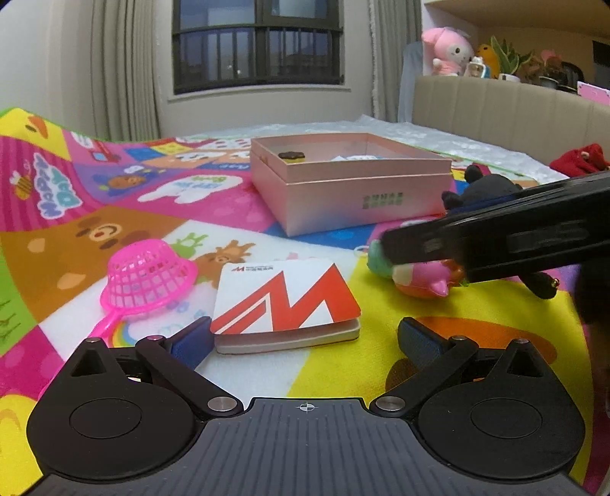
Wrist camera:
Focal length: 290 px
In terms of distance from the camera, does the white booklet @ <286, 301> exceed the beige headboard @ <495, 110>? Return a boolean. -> False
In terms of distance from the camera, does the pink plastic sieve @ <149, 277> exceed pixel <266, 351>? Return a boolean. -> True
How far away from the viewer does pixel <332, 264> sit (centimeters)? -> Around 17.9 cm.
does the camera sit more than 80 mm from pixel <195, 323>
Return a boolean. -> True
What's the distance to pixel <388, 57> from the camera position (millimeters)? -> Around 1909 mm.
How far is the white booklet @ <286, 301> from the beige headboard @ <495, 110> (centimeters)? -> Around 139.9 cm.
